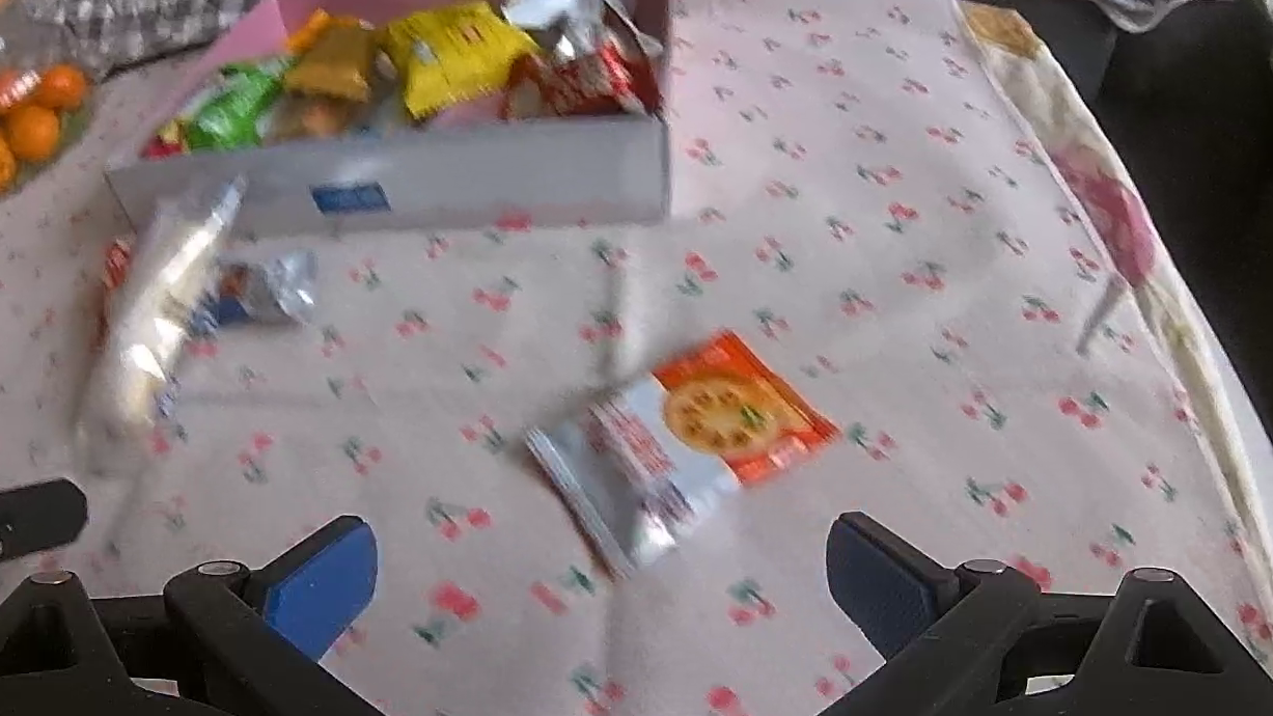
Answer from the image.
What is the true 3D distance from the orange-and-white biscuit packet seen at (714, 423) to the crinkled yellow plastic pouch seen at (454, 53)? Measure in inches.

Around 7.9 inches.

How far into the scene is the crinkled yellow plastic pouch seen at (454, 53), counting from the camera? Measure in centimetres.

Around 31.1 centimetres.

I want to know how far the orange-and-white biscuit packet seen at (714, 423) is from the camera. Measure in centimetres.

Around 21.0 centimetres.

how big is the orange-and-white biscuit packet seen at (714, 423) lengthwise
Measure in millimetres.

Around 70 millimetres.

